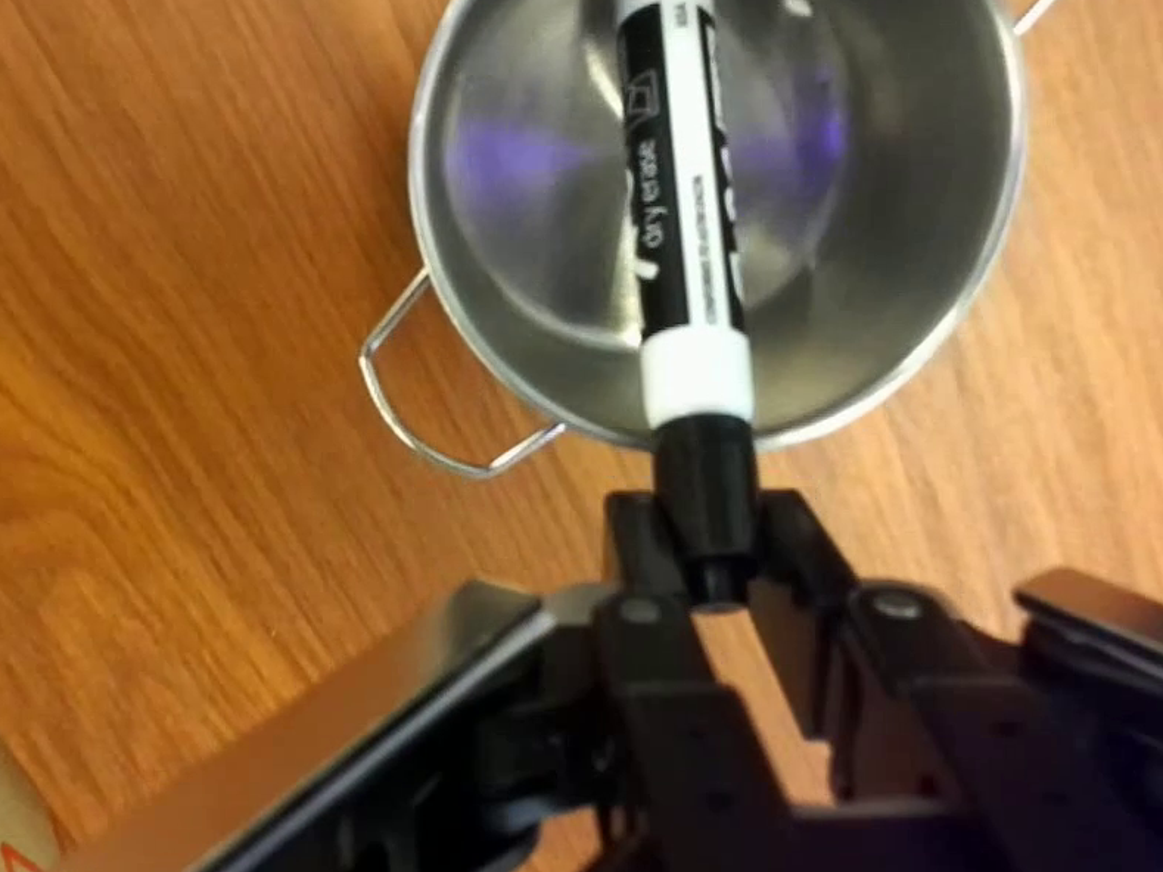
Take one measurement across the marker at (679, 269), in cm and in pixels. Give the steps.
Real size ≈ 1.6 cm
Edges: (637, 273), (736, 265)
Size in the image = √((736 − 637)² + (273 − 265)²) = 99 px
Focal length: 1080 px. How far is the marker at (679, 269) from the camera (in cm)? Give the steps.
Depth = focal length × real size ÷ size in the image = 1080 × 1.6 ÷ 99 = 17.5 cm
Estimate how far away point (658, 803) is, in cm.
8.7
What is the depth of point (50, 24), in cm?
22.3
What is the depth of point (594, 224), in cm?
23.8
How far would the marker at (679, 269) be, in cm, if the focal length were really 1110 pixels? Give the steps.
Depth = focal length × real size ÷ size in the image = 1110 × 1.6 ÷ 99 = 17.9 cm
